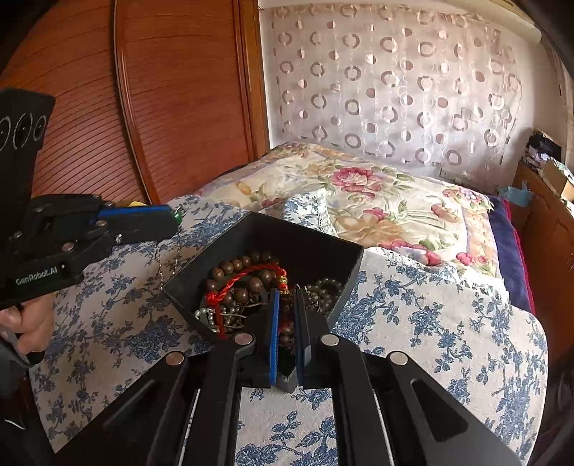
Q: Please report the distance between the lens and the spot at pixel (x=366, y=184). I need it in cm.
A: ~99.3 cm
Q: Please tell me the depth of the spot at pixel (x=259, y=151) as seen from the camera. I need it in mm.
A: ~1399 mm
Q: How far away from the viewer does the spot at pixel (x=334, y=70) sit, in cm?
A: ~145.7 cm
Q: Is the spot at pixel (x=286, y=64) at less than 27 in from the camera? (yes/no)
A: No
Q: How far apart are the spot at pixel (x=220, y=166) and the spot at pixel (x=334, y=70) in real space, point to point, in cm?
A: ~137.4 cm
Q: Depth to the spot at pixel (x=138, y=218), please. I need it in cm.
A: ~10.5 cm
